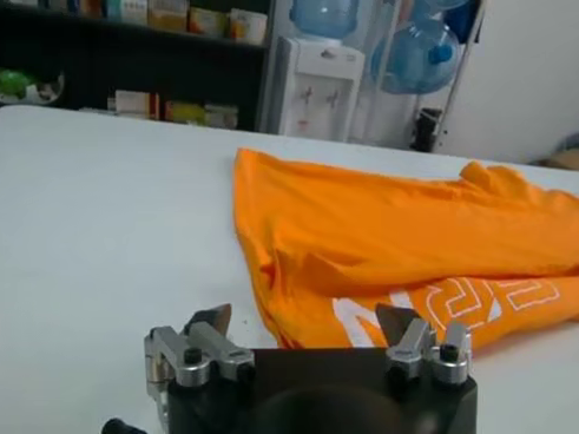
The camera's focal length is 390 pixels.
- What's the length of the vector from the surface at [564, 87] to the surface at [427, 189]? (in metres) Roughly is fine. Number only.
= 2.15
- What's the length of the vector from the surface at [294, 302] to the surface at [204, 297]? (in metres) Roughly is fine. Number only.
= 0.06
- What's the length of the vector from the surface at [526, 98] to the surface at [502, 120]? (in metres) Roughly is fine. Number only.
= 0.16
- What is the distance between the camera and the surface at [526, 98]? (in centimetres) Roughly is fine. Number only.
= 206
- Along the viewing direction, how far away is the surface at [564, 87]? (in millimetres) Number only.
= 2058
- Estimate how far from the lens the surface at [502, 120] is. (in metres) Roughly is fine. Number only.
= 2.10
